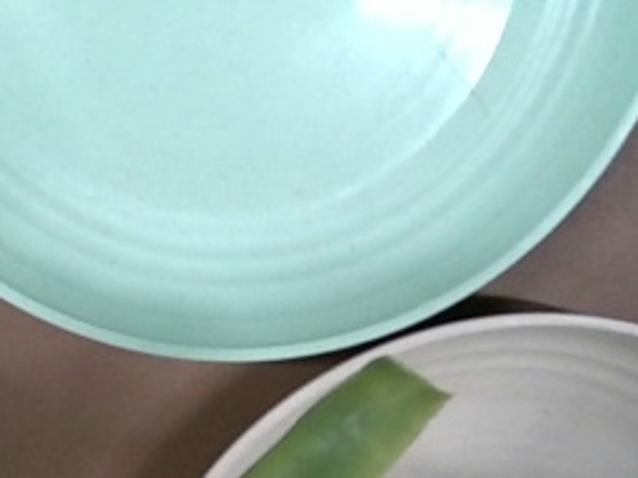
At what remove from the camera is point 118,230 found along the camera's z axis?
229 mm

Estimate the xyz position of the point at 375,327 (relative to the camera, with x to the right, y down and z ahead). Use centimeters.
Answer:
(1.2, 2.1, 22.3)

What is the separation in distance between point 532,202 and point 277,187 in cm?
5.9

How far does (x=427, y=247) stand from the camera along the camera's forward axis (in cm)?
23.5

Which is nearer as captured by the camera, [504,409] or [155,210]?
[155,210]

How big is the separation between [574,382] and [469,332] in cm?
4.2

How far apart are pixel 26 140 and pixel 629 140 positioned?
0.491ft

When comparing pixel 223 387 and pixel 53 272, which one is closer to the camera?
pixel 53 272

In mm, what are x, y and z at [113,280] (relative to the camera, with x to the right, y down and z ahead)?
(-49, 10, 226)

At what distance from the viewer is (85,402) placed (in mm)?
244

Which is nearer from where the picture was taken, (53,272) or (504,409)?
(53,272)

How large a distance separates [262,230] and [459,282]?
48 millimetres

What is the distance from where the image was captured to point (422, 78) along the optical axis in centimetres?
23.8

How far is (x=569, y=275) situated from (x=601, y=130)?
0.153 feet

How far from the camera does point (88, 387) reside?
24.4cm

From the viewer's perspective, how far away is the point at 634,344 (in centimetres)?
24.1

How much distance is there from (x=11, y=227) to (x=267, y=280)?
0.203 feet

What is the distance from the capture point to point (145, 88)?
8.95 inches

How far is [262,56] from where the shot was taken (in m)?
0.231

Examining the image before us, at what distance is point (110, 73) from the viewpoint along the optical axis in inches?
8.87

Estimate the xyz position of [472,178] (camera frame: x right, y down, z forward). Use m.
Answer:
(0.036, -0.014, 0.238)
